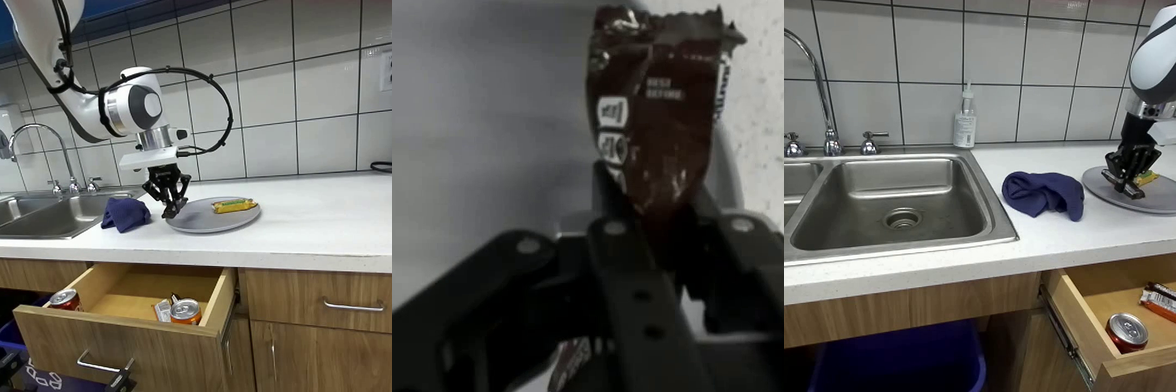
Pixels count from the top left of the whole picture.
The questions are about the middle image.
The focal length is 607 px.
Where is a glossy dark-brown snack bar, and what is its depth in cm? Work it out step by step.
Location: (662, 102)
Opposite edges: (588, 106), (712, 142)
Size in the image = sqrt((712 - 588)^2 + (142 - 106)^2) = 129 px
True size ≈ 2.8 cm
Distance = focal length * true size / size in the image = 607 * 2.8 / 129 = 13.2 cm
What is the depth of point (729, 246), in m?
0.12
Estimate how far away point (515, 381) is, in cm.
11.8
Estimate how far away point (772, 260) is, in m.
0.11
